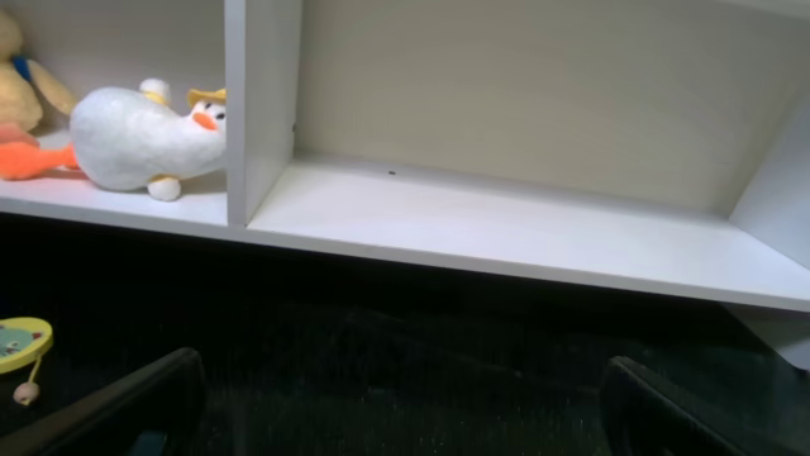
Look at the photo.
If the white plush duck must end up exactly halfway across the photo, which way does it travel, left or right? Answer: Right.
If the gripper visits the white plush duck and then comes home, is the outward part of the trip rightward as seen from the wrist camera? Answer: No.
